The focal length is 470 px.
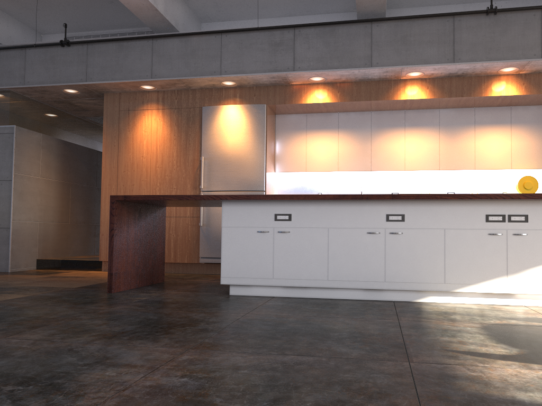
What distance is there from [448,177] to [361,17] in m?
2.60

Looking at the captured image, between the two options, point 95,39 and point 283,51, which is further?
point 95,39

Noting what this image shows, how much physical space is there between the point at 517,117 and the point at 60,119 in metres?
7.37

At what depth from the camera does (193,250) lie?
679 cm

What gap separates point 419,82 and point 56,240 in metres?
6.21

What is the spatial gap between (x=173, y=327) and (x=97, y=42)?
5.16 meters

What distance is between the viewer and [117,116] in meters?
7.10

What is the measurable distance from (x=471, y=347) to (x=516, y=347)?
0.25m

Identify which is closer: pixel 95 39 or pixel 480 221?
pixel 480 221

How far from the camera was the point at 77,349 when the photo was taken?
2.39 m

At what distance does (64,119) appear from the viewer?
8.25 meters

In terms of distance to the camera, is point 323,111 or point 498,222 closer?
point 498,222

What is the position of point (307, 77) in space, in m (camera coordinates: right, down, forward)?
(0.22, -1.83, 6.35)

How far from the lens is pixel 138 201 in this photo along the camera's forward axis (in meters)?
4.78

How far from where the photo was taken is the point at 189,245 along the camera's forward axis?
268 inches

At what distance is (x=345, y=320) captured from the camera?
10.8 feet

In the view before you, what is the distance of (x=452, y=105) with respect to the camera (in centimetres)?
661

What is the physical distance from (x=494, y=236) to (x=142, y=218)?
3.57 metres

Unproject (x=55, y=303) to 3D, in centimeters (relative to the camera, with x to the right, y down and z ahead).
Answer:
(-194, 75, 387)

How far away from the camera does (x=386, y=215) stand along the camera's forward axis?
4.25 meters

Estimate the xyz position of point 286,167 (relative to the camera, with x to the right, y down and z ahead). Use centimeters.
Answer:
(-8, -70, 716)

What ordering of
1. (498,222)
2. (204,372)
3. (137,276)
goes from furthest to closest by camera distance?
(137,276)
(498,222)
(204,372)

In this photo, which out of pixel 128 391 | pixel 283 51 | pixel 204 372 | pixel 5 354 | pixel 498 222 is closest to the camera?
pixel 128 391
